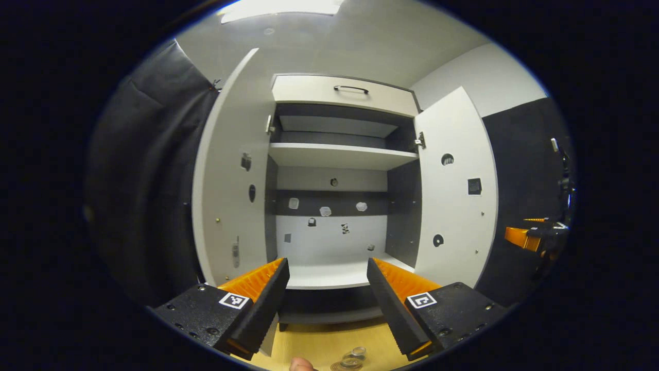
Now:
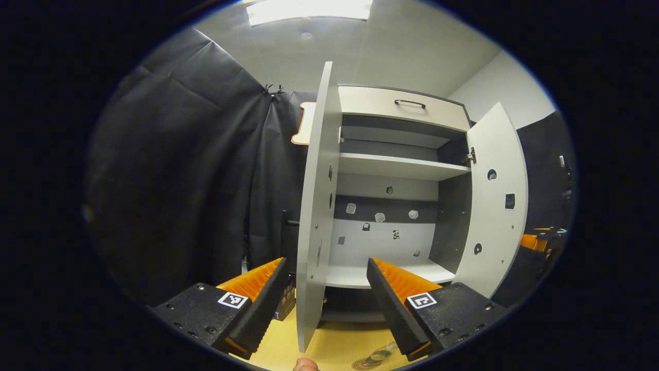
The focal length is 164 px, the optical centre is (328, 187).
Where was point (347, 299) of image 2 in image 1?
[305, 301]
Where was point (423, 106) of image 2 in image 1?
[365, 91]
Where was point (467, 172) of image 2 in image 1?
[415, 159]
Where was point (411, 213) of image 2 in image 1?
[358, 205]
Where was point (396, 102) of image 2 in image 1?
[336, 88]
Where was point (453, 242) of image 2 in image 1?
[407, 234]
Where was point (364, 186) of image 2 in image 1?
[305, 179]
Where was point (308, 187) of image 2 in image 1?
[201, 177]
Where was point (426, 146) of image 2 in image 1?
[373, 135]
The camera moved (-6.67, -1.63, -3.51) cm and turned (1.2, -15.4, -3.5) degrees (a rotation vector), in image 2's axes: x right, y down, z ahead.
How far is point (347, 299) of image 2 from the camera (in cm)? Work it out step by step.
Match in image 1: (305, 301)
Lens distortion: too large to triangulate
Estimated depth: about 52.0 cm
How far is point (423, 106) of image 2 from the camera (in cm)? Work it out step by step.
Match in image 1: (365, 91)
Lens distortion: too large to triangulate
Estimated depth: about 42.7 cm
